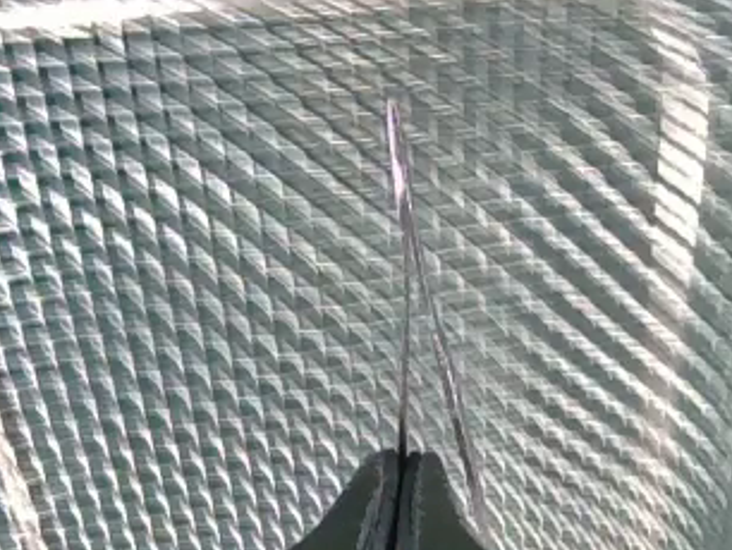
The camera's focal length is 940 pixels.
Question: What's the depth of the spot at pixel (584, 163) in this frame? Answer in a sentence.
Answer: The estimated depth of the spot at pixel (584, 163) from the camera is 20.8 centimetres.

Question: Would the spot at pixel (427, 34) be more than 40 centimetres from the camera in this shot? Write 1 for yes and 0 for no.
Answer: 0

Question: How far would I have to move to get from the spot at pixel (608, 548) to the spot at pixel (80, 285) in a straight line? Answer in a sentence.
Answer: The real-world distance between the spot at pixel (608, 548) and the spot at pixel (80, 285) is approximately 16.1 centimetres.

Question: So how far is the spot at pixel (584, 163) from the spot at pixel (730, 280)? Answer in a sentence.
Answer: From the spot at pixel (584, 163) to the spot at pixel (730, 280) it is 5.3 centimetres.

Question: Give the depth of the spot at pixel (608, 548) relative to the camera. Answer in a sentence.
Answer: The spot at pixel (608, 548) is at a depth of 26.2 centimetres.

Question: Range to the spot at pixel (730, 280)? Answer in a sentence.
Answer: The spot at pixel (730, 280) is at a depth of 22.7 centimetres.

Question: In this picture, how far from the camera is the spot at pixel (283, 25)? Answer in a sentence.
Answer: The spot at pixel (283, 25) is at a depth of 18.8 centimetres.

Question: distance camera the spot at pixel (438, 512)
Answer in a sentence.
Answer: The distance between the lens and the spot at pixel (438, 512) is 11.0 centimetres.

